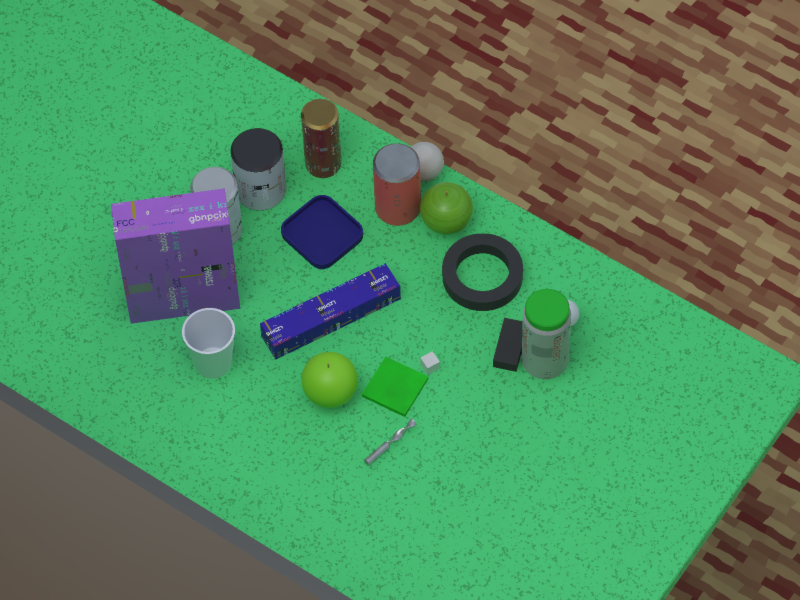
Operator: Compute the depth of the cup @ (210, 341) in camera coordinates. Use m.
Robot: about 4.37 m
Operator: Range to pixel (304, 158) (m)?
Robot: about 4.51 m
Operator: What's the depth to the can @ (321, 138) (m)?
Robot: about 4.43 m
Operator: what is distance of pixel (66, 281) to the camera
Use m.
Robot: about 4.44 m
Operator: Straight-line distance, the can @ (321, 138) to the tray @ (322, 231) (m)?
Robot: about 0.14 m
